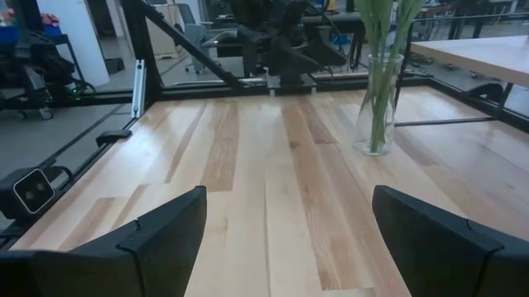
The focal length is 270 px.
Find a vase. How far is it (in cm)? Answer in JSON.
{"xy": [375, 122], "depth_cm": 39.9}
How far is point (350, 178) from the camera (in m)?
0.363
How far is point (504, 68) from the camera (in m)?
0.270
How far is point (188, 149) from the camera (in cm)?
45.7
